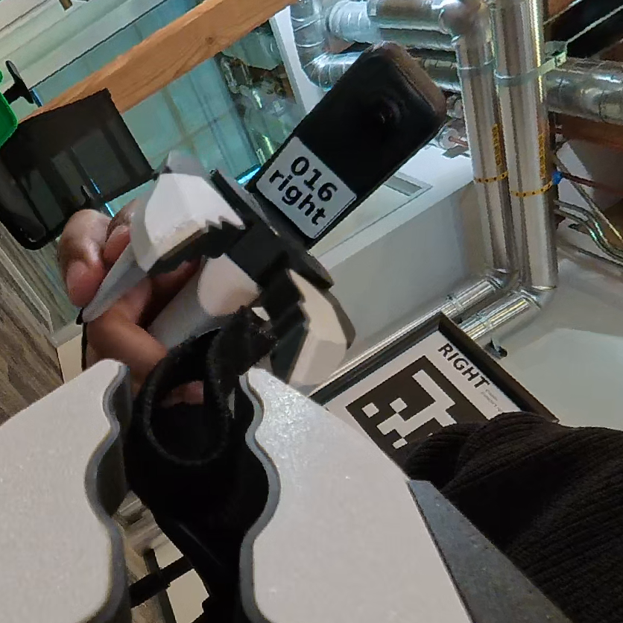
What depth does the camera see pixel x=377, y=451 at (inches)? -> 4.0
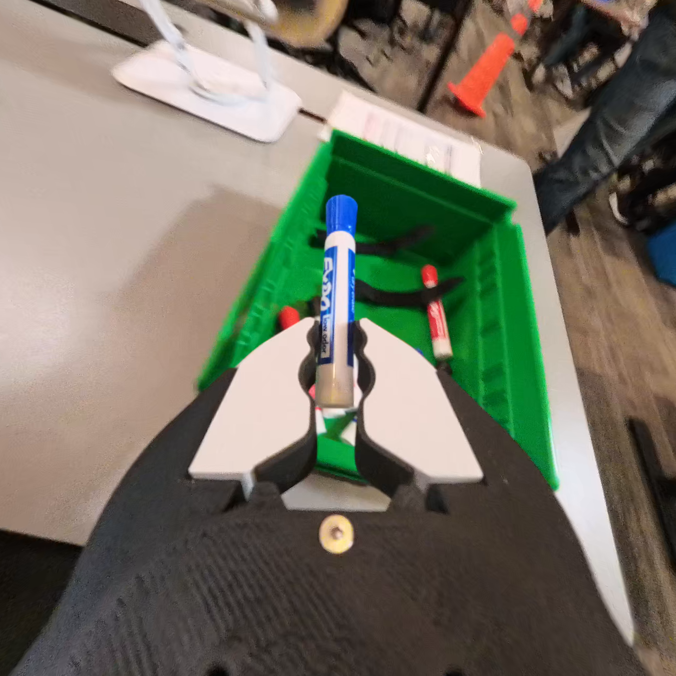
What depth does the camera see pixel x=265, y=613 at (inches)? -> 1.6
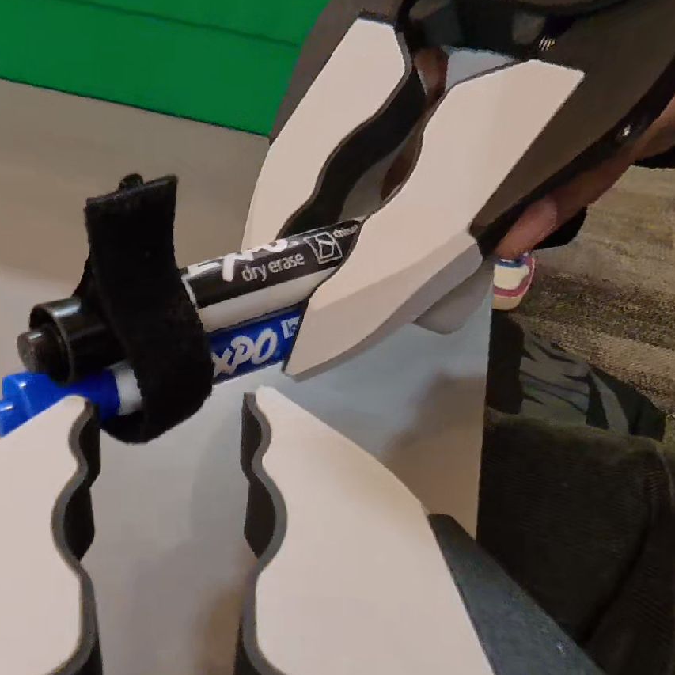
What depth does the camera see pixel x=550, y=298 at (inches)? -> 58.0
